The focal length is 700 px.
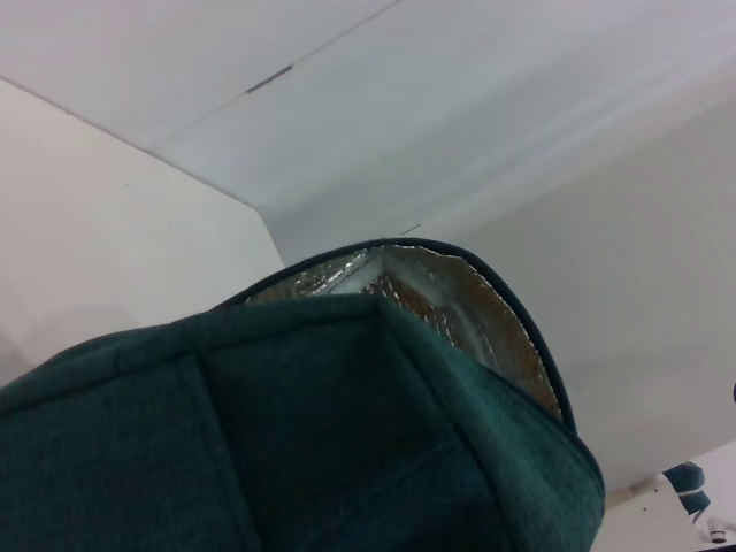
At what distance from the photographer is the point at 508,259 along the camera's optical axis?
140.2 cm

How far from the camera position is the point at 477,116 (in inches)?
32.82

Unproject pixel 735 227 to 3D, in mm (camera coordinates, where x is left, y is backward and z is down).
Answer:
(-705, -1332, -99)

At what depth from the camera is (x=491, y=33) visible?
643 millimetres

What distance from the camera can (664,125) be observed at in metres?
1.283

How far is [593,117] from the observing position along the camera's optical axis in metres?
1.038

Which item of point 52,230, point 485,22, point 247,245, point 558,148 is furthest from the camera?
point 558,148

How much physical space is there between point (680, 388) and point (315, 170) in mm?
937

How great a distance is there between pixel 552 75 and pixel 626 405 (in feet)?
2.628

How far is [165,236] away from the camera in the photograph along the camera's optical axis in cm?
55.6

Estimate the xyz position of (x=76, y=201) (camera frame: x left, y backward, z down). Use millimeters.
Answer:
(182, -453, -50)

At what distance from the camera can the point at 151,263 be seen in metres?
0.513

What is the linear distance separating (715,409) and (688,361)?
0.105 metres

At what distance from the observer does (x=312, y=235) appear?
1.012 m

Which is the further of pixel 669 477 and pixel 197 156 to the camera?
pixel 669 477

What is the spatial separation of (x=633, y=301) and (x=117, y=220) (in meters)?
1.120

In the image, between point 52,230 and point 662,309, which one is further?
point 662,309

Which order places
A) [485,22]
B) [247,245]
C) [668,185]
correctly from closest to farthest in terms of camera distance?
[485,22] < [247,245] < [668,185]

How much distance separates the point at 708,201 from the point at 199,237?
3.541ft

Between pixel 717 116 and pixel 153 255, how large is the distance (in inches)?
46.75

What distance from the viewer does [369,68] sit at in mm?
612

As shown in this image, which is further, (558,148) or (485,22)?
(558,148)

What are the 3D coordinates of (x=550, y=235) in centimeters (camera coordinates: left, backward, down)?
(-37.4, -138.9, -8.8)
